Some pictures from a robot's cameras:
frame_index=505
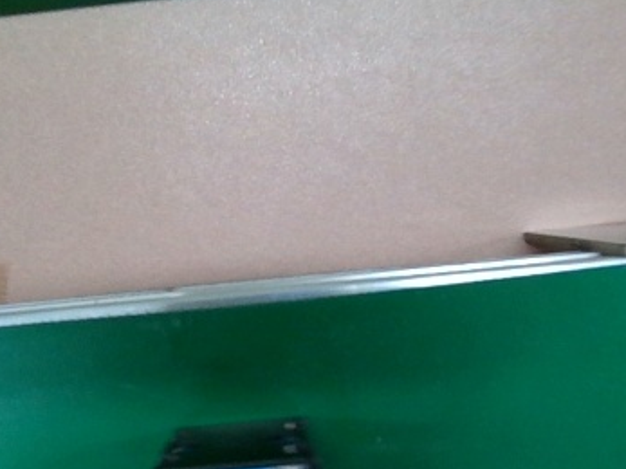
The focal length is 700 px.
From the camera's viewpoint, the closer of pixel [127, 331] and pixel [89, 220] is pixel [127, 331].
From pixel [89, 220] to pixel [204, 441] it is 10 cm.
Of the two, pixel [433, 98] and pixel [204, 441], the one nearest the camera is pixel [204, 441].
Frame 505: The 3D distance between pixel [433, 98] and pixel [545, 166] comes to 4 cm.
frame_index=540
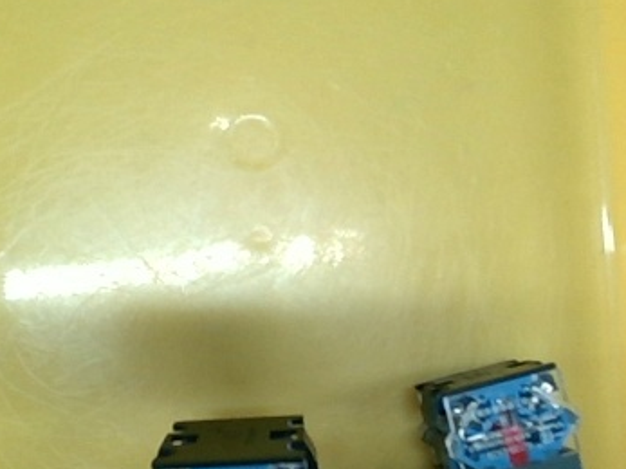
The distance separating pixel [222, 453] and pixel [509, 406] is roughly 8 cm.
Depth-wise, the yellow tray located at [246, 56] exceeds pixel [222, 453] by 6 cm.
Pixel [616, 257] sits 22 cm from the camera.
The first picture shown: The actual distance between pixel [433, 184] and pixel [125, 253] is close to 10 cm.
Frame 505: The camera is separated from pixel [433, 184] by 23 cm.
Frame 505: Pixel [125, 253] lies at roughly 23 cm from the camera.
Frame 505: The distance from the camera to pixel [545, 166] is 23 cm.
